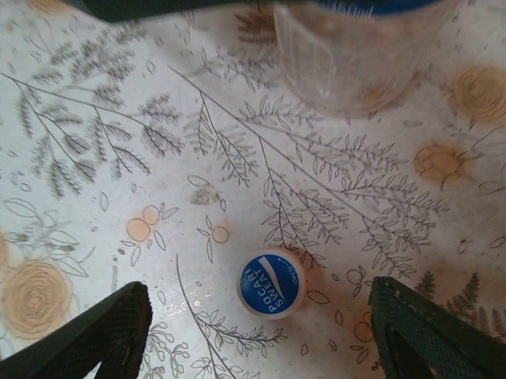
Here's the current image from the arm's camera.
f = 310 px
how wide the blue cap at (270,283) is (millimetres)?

26mm.

